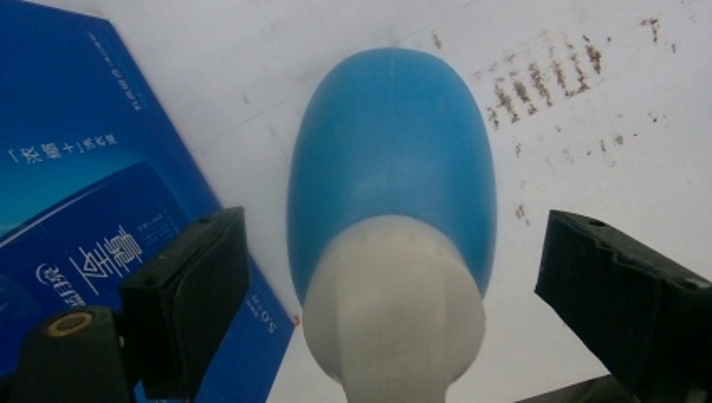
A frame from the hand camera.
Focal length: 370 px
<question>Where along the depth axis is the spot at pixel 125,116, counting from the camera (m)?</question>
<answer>0.203 m</answer>
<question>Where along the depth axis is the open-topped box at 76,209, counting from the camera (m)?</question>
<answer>0.153 m</answer>
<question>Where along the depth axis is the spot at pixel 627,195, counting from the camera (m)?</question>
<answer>0.243 m</answer>
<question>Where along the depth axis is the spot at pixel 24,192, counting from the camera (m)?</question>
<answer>0.136 m</answer>
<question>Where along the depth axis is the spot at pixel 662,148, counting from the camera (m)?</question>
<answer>0.232 m</answer>
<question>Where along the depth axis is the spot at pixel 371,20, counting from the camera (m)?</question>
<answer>0.218 m</answer>
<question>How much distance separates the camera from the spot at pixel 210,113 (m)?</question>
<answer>0.242 m</answer>
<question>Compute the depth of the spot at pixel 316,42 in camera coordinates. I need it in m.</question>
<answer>0.224 m</answer>
